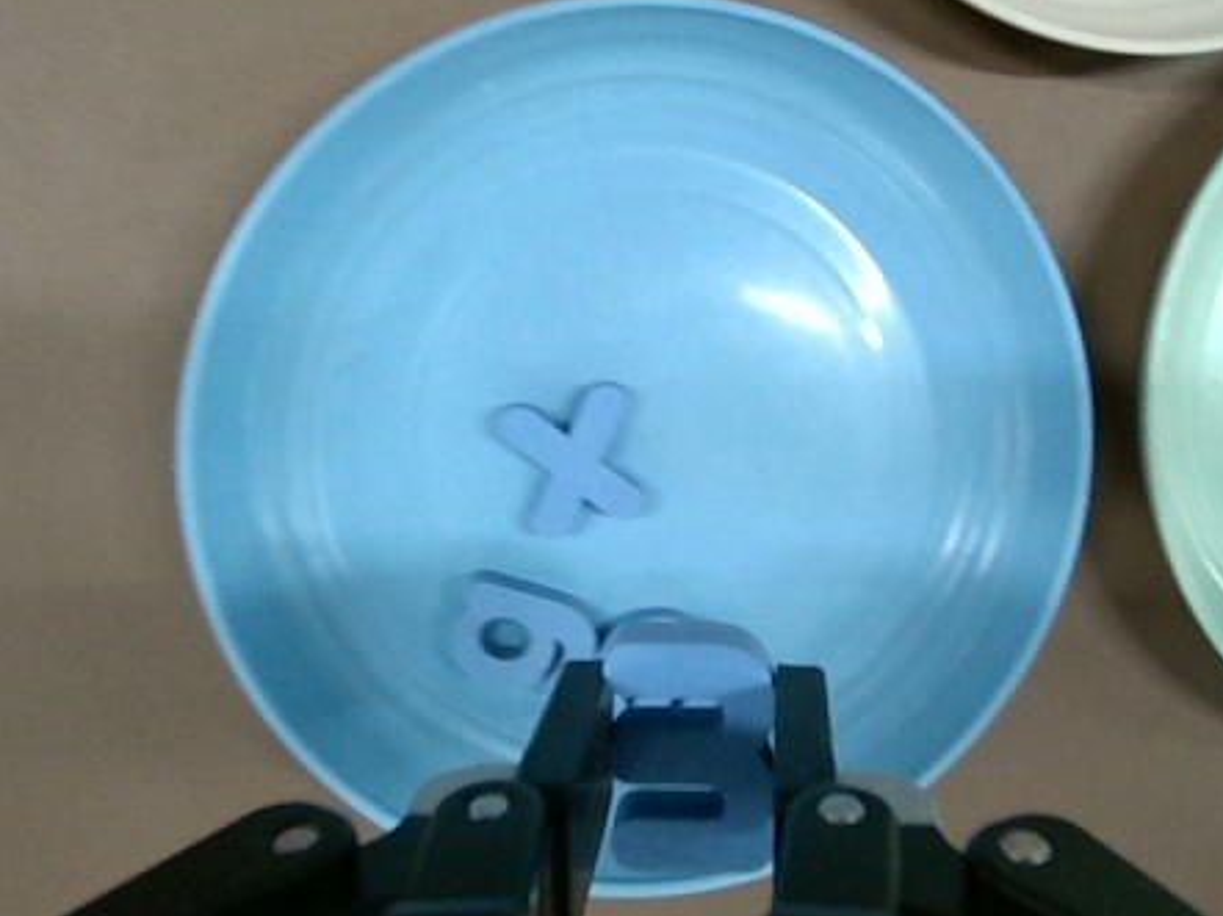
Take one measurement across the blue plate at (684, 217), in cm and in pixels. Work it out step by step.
Actual size ≈ 19.3 cm
Edge pixels: (178, 434), (1085, 363)
Size in the image = sqrt((1085 - 178)^2 + (434 - 363)^2) = 910 px
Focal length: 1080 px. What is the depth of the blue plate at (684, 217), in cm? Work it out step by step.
Distance from the camera = focal length * actual size / size in the image = 1080 * 19.3 / 910 = 22.9 cm
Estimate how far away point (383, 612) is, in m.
0.238
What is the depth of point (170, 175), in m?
0.234
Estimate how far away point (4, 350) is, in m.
0.230
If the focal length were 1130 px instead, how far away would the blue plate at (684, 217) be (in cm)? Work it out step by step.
Distance from the camera = focal length * actual size / size in the image = 1130 * 19.3 / 910 = 24.0 cm
